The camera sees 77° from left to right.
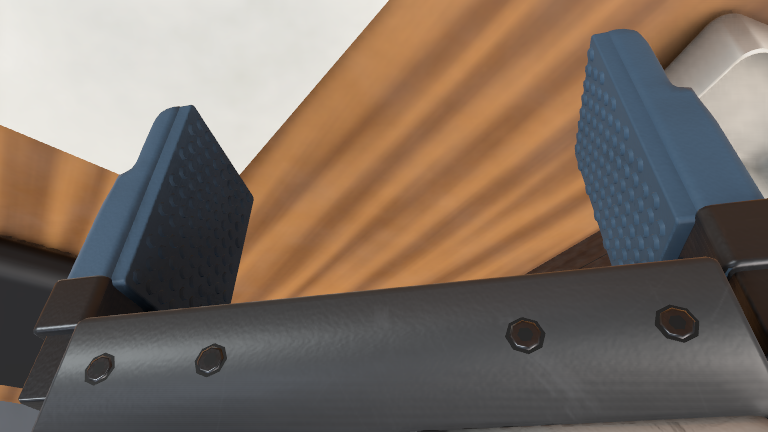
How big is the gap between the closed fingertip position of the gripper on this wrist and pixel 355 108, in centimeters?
17.0

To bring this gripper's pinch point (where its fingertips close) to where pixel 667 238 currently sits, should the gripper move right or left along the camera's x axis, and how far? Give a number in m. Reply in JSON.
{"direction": "right", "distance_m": 0.044}

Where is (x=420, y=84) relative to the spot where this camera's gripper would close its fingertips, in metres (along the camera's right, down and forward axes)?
(0.018, -0.052, 0.150)

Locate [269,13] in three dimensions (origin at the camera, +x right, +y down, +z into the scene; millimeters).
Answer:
(-57, -101, 243)

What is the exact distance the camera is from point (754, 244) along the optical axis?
0.223 ft

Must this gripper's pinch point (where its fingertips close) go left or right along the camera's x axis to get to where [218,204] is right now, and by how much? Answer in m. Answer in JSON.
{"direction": "left", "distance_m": 0.046}

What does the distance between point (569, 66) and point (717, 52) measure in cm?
6.8

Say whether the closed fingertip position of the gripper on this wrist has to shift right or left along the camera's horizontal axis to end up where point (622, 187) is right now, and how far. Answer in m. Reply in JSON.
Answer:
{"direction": "right", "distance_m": 0.045}

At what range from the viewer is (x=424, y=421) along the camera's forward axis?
5.8 cm

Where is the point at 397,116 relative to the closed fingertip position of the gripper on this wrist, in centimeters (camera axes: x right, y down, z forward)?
(0.6, -3.8, 16.8)

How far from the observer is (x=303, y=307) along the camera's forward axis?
0.233 ft

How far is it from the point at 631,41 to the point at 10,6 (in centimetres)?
28.2

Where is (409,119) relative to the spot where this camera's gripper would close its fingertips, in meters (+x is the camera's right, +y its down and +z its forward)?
(0.013, -0.036, 0.170)

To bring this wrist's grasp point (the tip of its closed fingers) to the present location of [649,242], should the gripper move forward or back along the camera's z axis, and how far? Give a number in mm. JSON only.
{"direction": "back", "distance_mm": 44}

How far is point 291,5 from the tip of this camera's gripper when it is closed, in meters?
0.144

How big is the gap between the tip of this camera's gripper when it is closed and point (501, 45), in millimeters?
158

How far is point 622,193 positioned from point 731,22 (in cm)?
20.2

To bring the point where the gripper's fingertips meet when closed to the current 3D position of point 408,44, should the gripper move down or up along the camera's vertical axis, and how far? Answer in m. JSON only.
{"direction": "up", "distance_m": 0.068}

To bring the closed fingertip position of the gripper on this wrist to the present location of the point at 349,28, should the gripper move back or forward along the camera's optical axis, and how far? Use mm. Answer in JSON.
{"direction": "forward", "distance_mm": 119}

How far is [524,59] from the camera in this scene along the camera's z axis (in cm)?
26.6
